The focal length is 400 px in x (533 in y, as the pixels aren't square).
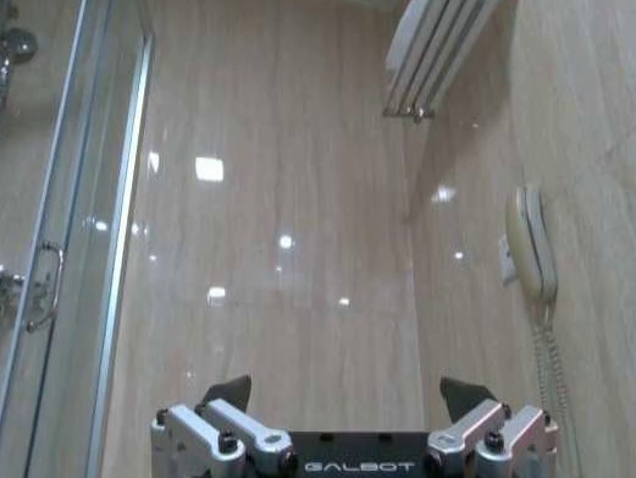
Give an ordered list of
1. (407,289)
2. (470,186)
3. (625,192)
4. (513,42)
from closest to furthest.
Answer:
(625,192), (513,42), (470,186), (407,289)

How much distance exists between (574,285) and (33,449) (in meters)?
1.187

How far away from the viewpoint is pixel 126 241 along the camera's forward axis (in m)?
1.393

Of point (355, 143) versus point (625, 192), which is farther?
point (355, 143)

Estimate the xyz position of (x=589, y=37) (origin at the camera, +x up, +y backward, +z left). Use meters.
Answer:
(0.318, -0.831, -0.571)

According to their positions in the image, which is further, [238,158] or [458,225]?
[238,158]

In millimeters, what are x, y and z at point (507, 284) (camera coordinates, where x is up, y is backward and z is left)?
(-91, -1043, -505)

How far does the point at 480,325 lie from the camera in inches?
45.19

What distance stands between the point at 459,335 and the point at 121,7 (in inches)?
54.75

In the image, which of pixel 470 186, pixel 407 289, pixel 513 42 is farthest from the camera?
pixel 407 289

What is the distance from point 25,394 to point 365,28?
5.731 feet

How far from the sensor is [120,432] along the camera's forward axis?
123.6 centimetres

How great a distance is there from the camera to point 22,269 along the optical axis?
4.276 feet

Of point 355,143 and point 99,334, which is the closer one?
point 99,334

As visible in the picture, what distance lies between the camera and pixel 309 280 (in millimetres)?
1528

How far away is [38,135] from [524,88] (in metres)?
1.608

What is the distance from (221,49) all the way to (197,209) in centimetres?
58.2

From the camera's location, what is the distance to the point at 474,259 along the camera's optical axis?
1199 millimetres

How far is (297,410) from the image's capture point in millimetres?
1375

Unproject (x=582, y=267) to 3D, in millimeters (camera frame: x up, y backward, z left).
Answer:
(-44, -806, -549)

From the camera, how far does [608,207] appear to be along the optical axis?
0.756m

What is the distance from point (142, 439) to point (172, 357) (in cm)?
20.9

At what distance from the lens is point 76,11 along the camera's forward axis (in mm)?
1621
